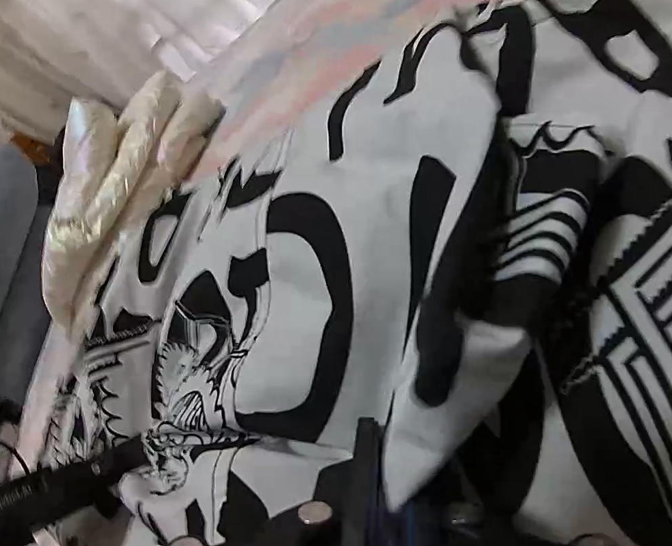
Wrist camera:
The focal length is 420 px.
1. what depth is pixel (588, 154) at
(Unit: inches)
Pixel (588, 154) sits about 3.6 in away.
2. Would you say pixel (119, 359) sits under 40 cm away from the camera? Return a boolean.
true
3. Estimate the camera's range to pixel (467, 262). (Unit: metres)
It's about 0.089 m away.
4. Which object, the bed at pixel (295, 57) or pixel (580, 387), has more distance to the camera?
The bed at pixel (295, 57), I'd say.
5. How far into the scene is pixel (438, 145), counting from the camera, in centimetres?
13.0 cm, roughly.
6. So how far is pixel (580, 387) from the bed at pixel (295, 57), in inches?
They're about 19.2 in apart.
